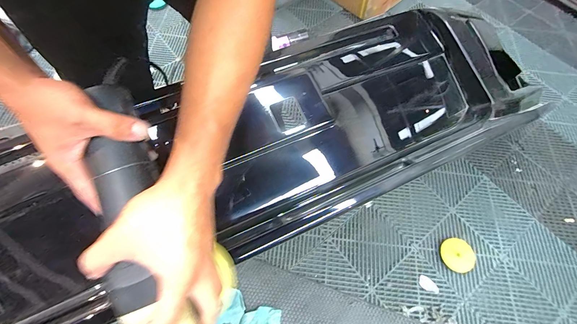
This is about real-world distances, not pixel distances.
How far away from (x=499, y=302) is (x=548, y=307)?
0.140 meters

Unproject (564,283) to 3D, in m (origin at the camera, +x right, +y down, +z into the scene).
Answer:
(0.846, 0.372, 0.824)

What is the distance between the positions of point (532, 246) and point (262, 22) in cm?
108.5

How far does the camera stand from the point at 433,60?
59.8cm

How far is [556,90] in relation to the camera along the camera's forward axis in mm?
1164

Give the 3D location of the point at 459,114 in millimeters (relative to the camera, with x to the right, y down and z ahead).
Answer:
(377, -106, 594)

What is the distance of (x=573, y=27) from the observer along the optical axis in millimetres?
1379

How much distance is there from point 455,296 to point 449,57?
2.218 feet

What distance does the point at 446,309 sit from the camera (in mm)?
778

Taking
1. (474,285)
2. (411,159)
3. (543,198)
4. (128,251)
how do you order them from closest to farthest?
(128,251), (411,159), (474,285), (543,198)

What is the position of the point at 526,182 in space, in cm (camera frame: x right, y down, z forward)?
(85.5, 7.3, 96.3)

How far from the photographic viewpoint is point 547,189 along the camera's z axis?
3.119 feet

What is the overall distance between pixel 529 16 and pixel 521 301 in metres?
1.473

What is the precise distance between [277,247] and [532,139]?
3.435 ft

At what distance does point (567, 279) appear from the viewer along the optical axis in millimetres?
831

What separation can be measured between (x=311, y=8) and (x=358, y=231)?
1048 millimetres

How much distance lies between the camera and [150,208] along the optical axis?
236mm

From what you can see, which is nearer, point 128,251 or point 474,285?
point 128,251

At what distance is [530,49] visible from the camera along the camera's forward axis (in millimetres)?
1262

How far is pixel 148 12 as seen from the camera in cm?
49.8

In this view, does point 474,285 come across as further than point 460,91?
Yes

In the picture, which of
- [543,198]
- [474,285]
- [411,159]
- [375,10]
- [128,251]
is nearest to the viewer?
[128,251]

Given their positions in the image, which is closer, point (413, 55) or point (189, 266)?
point (189, 266)
